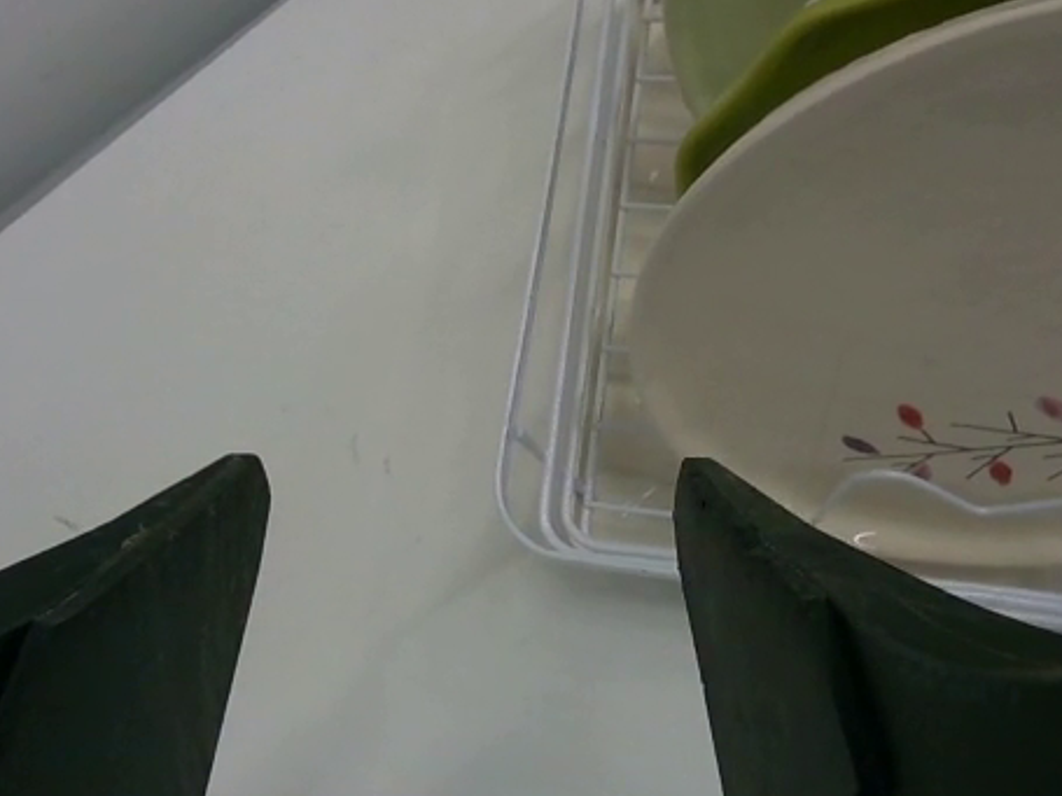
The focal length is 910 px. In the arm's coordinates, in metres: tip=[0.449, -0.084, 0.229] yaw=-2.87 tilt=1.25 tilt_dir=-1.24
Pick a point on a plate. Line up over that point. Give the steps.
Plate: at (958, 271)
Where the gripper would land: (579, 586)
Gap right in the image ≈ 0.109 m
Gap up in the image ≈ 0.059 m
Image right, in the arm's axes = (cos(yaw), sin(yaw)) = (cos(-2.87), sin(-2.87)) = (-0.963, -0.268)
Image up, in the arm's axes = (-sin(yaw), cos(yaw)) = (0.268, -0.963)
Move = gap right * image right + gap up * image up = 0.109 * (-0.963, -0.268) + 0.059 * (0.268, -0.963) = (-0.089, -0.086) m
New position = tip + move = (0.449, -0.084) + (-0.089, -0.086) = (0.360, -0.170) m
Length of the move = sqrt((-0.089)^2 + (-0.086)^2) = 0.124 m
Lined up before the move (within 0.02 m)? 0.124 >= 0.02, so no
